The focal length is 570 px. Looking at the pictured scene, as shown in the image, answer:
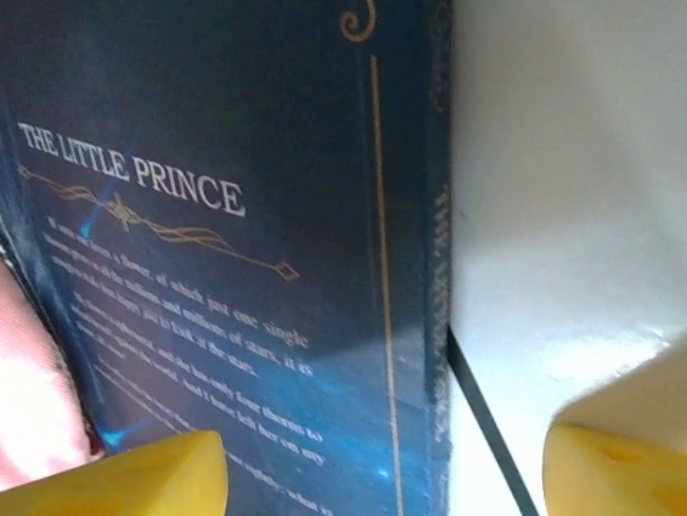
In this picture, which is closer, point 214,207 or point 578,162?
point 578,162

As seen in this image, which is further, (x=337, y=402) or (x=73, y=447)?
(x=73, y=447)

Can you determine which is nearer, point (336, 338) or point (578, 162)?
point (578, 162)

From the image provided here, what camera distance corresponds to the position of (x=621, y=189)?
0.211ft

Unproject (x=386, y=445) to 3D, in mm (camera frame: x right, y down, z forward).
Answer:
(8, 34, 103)

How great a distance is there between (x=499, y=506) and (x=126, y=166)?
97mm

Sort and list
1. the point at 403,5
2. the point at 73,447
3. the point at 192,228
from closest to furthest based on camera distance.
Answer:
1. the point at 403,5
2. the point at 192,228
3. the point at 73,447

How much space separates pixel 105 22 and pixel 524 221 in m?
0.078

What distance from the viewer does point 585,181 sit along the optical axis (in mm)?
67

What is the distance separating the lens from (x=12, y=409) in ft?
0.629

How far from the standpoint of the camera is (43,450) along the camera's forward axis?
0.202m

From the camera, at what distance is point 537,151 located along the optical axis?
0.069m

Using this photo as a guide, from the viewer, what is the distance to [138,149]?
0.109 meters

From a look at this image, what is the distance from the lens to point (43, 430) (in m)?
0.198

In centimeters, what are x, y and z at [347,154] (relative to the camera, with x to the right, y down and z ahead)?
(0.1, -1.4, 7.7)

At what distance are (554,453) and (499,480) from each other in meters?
0.019

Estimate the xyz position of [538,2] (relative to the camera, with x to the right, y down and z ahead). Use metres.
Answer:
(0.022, -0.028, 0.061)

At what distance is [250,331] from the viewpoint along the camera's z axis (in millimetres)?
112

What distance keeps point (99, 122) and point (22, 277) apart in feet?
0.322

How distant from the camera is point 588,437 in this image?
0.081m

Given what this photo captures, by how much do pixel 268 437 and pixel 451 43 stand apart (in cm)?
9.3

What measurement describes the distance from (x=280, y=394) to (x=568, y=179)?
72 millimetres

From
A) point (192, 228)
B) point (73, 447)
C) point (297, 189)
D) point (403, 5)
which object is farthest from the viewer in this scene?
point (73, 447)
